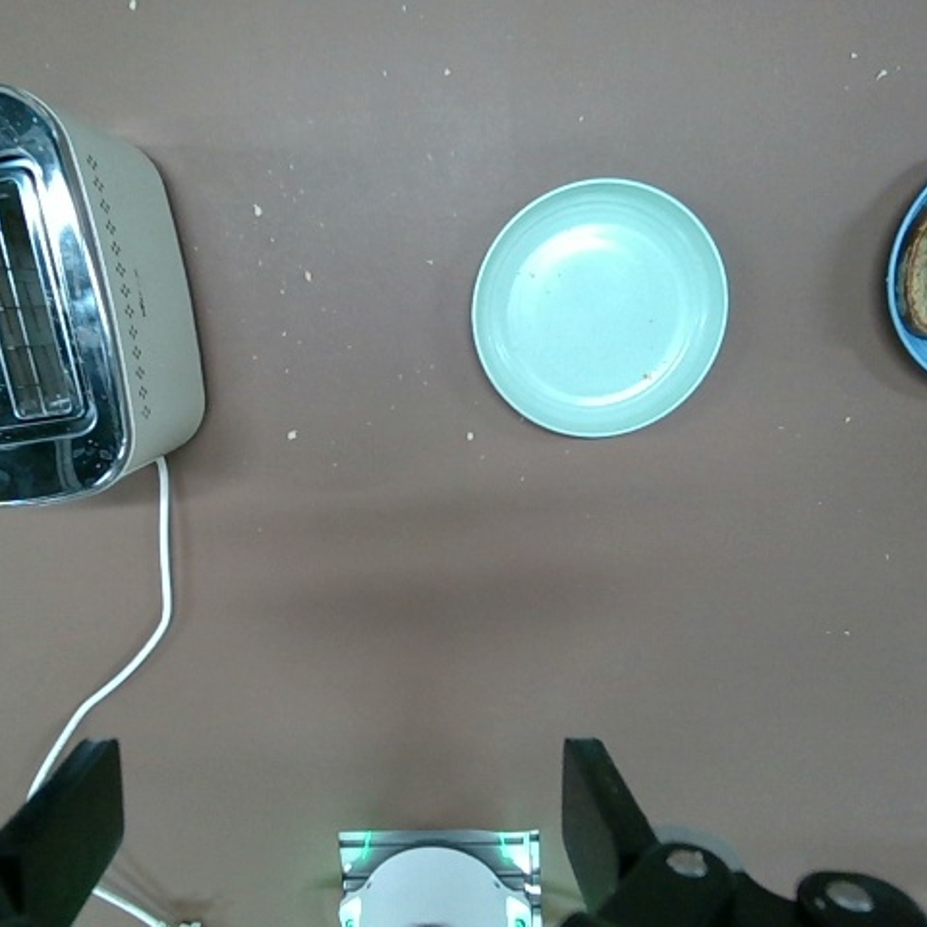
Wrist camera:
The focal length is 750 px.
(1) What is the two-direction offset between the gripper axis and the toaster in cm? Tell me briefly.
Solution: Move 22.7 cm left and 14.8 cm up.
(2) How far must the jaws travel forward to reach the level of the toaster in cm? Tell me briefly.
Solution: Around 31.0 cm to go.
